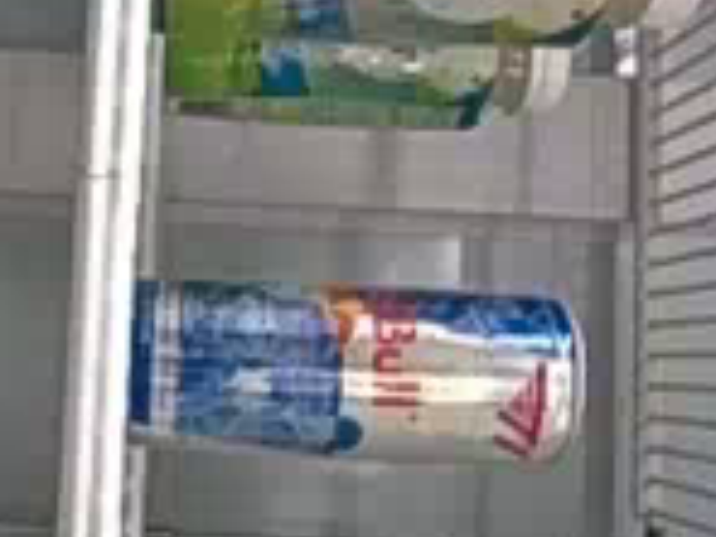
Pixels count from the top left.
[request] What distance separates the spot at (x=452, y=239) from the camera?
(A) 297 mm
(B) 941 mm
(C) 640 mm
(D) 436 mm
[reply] (C)
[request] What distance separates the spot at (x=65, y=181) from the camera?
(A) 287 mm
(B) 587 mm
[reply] (B)
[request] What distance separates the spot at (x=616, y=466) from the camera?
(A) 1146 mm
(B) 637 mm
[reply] (B)
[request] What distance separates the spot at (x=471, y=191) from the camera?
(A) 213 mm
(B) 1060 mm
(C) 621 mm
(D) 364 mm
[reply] (C)
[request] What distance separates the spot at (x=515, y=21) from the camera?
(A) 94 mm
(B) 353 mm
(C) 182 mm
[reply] (B)
